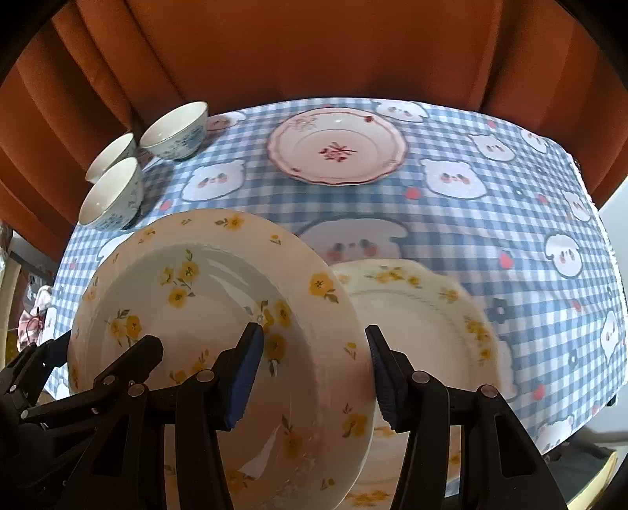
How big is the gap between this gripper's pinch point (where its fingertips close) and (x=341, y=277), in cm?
7.3

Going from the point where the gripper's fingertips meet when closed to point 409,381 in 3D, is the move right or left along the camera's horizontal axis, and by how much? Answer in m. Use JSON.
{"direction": "right", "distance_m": 0.032}

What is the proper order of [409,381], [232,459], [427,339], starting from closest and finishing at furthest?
1. [409,381]
2. [232,459]
3. [427,339]

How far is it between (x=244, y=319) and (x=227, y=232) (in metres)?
0.047

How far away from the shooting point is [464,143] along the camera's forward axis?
30.7cm

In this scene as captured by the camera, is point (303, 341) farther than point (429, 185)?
No

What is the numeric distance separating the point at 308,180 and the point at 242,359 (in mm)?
203

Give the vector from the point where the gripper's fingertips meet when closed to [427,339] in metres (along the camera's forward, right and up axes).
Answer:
(0.055, 0.097, -0.024)

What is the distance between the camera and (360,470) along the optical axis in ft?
0.232

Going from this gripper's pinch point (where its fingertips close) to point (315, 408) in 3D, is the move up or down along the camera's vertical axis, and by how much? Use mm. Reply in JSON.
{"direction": "down", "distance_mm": 19}

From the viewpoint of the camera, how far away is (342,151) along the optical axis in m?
0.296

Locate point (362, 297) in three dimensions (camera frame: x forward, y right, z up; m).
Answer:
(0.199, 0.042, -0.024)

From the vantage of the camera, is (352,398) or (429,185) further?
(429,185)

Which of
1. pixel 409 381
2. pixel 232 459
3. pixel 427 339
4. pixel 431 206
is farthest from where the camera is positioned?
pixel 431 206

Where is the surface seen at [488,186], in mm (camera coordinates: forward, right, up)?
(264, 251, 117)

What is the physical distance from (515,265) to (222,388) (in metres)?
0.309

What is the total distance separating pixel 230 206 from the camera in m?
0.280

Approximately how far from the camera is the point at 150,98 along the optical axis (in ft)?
1.010

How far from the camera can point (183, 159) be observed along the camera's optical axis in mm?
344

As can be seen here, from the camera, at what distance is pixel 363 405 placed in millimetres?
82

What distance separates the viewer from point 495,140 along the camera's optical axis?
1.025 ft

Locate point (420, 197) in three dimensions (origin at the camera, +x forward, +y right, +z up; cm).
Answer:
(26.2, 13.0, 8.6)

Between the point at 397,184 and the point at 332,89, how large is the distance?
25.9 cm

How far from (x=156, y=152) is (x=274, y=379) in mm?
366

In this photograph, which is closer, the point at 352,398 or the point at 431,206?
the point at 352,398

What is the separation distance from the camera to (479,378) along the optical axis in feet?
0.497

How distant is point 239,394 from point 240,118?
46.6cm
